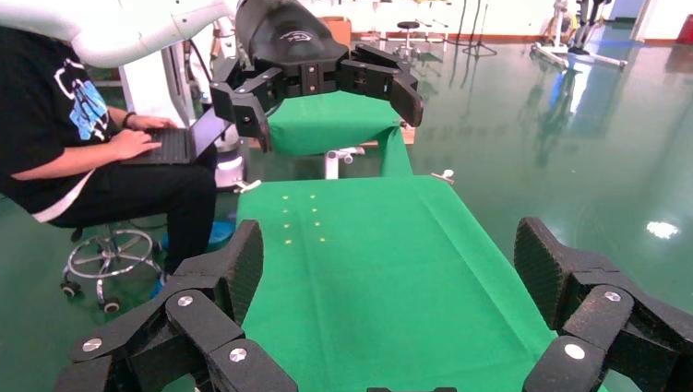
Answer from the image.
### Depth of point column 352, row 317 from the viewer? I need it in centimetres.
Around 68.2 cm.

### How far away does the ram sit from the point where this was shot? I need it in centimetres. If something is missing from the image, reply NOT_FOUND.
NOT_FOUND

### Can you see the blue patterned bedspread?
nope

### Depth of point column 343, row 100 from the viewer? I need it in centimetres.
Somewhere near 156.4 cm.

